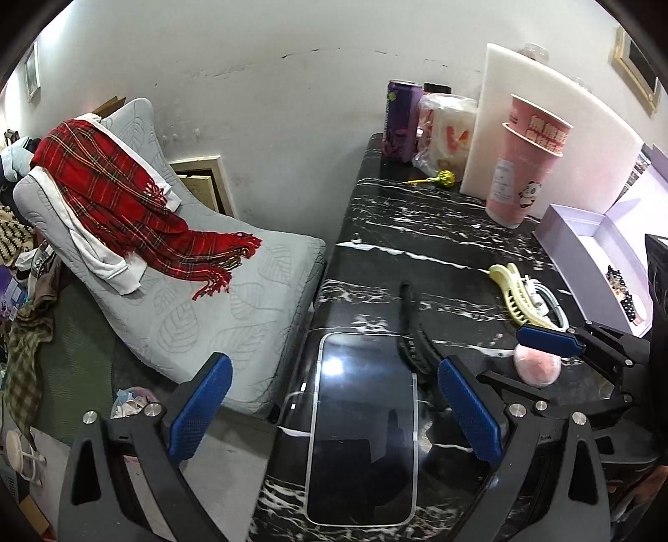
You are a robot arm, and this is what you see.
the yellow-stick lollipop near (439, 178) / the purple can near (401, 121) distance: 10.9 cm.
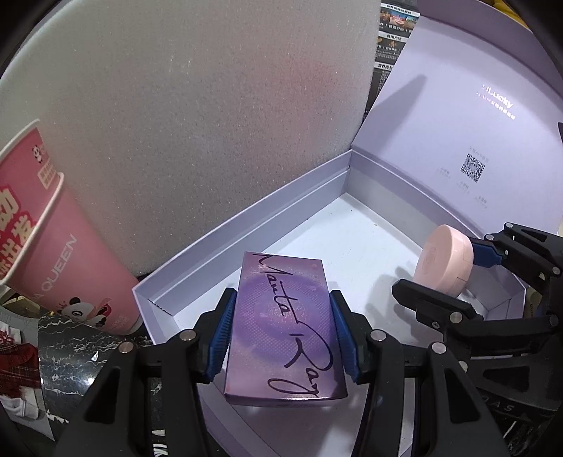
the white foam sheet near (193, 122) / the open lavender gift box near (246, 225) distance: 8.2 cm.
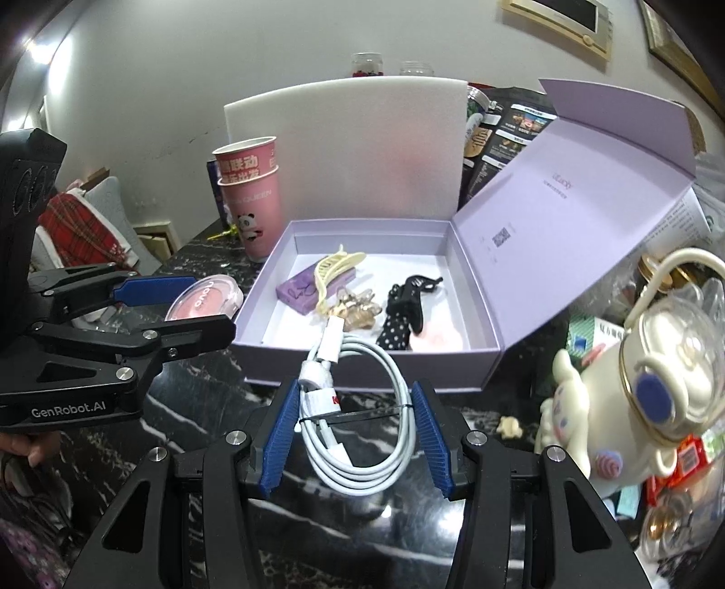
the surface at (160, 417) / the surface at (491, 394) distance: 32.4 cm.
